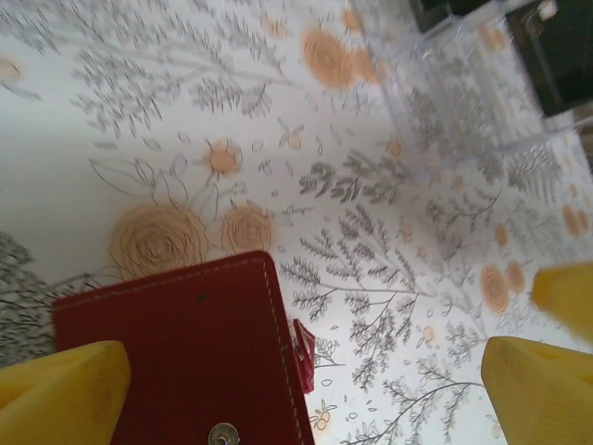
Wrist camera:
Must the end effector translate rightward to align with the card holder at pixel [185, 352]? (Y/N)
N

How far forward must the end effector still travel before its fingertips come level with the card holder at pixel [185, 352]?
approximately 0.6 in

